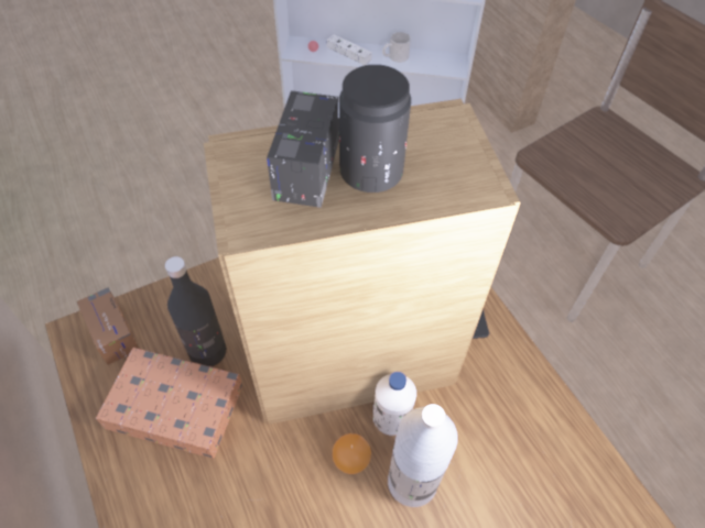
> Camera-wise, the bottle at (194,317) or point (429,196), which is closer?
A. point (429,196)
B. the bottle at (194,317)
A
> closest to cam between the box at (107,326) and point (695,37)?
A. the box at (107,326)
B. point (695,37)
A
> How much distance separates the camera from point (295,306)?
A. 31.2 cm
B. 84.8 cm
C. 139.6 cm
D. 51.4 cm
B
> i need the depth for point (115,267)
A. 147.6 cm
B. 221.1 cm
B
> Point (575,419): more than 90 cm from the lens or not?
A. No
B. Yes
B
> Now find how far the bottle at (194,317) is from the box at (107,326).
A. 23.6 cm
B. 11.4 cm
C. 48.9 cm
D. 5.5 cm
A
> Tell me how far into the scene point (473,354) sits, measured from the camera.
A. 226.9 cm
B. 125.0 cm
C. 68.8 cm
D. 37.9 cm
B
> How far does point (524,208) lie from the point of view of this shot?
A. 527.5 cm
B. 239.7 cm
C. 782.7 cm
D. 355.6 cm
B
